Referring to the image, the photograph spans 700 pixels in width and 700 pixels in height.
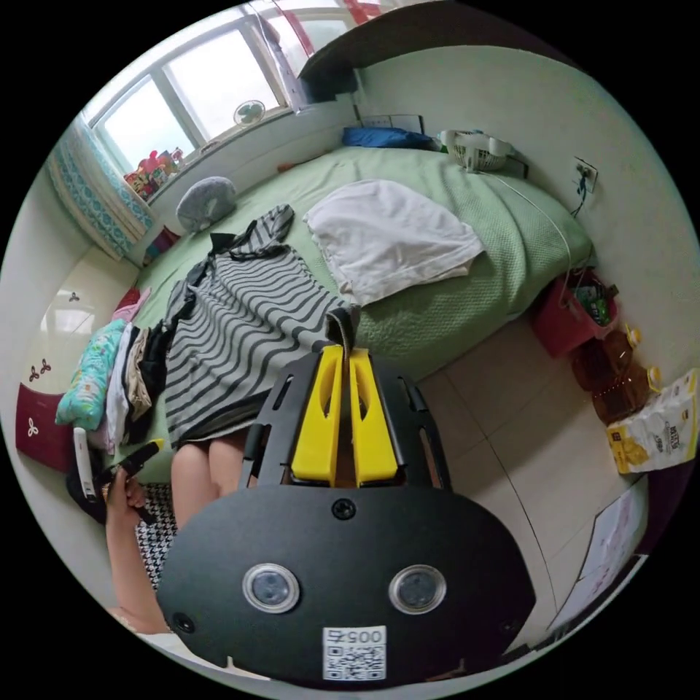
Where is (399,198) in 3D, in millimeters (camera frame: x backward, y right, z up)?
(-384, 109, 357)

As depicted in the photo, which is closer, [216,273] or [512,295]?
[512,295]

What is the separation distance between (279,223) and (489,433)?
0.992m

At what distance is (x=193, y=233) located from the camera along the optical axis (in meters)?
1.029

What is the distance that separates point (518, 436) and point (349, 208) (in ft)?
2.942

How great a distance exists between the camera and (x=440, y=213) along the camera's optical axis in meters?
0.336

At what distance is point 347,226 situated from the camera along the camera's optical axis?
13.85 inches

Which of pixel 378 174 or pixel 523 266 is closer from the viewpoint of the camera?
pixel 523 266

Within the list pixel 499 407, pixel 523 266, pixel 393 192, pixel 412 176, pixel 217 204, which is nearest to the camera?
pixel 523 266

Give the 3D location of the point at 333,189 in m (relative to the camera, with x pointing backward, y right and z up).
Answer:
(-0.586, -0.067, 0.580)

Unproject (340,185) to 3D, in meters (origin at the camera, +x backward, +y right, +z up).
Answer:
(-0.595, -0.042, 0.611)

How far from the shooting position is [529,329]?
0.701 m

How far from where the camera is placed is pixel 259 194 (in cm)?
92.1

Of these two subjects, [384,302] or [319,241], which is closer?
[384,302]

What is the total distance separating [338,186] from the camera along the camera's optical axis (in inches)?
23.47

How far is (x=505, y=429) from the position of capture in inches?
23.18

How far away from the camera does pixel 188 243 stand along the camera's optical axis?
944mm

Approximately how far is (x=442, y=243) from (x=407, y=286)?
11.6 centimetres

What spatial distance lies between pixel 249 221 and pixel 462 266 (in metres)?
0.872

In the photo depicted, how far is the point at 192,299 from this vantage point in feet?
1.635

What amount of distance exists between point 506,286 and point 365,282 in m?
0.277

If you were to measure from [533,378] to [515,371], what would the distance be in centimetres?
9.2

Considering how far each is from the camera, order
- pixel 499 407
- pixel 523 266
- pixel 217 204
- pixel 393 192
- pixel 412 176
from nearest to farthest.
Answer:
pixel 523 266
pixel 393 192
pixel 412 176
pixel 499 407
pixel 217 204
